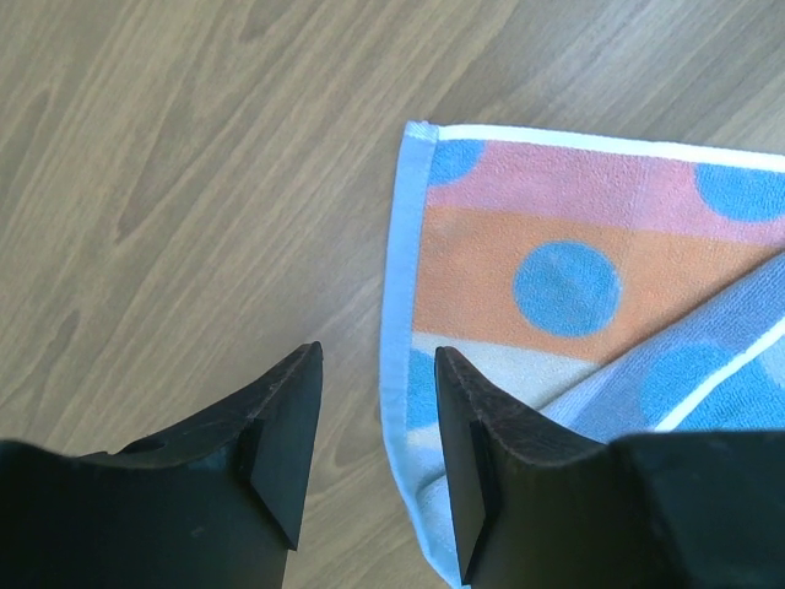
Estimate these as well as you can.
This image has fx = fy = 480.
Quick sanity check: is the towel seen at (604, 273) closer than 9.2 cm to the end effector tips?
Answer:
No
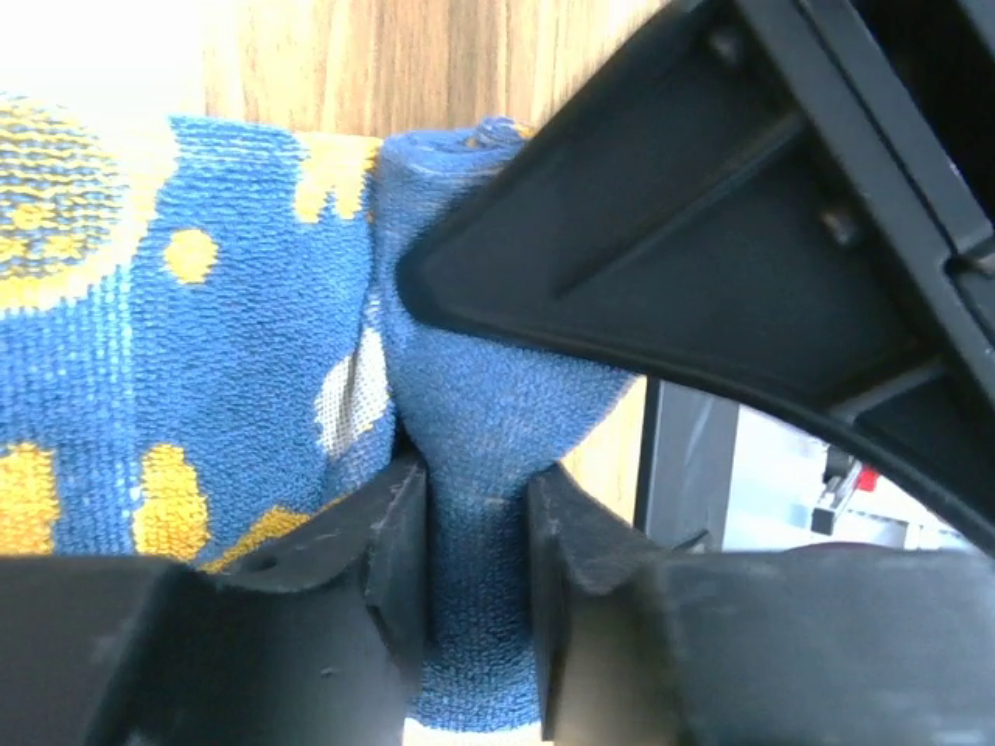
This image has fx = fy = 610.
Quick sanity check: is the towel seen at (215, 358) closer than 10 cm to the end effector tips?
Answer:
Yes
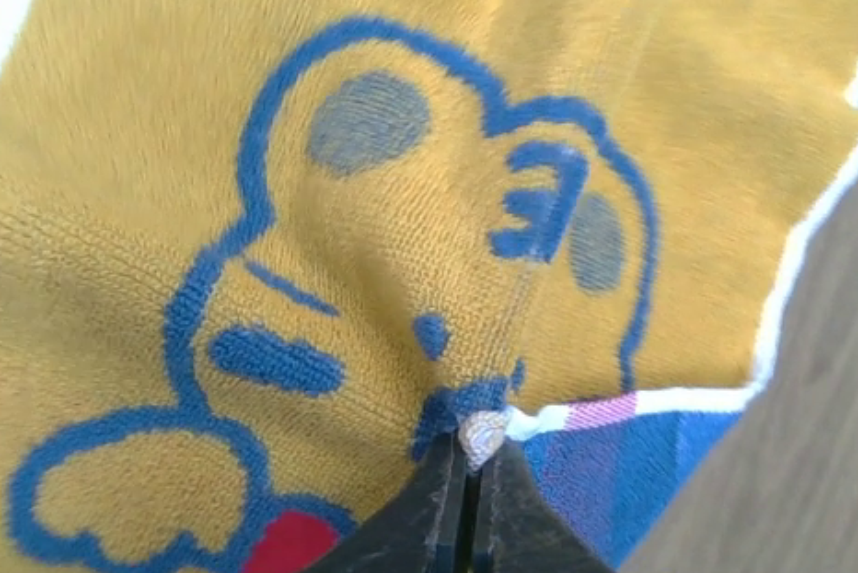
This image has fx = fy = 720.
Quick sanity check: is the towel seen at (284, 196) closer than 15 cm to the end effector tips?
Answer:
Yes
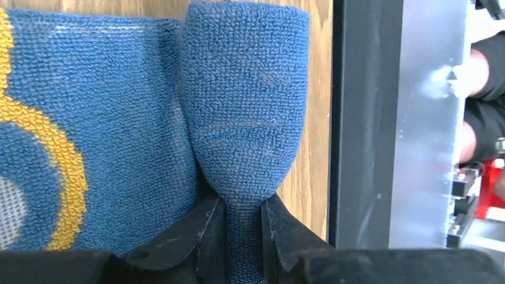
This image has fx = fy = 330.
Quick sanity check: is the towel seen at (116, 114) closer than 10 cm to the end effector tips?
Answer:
Yes
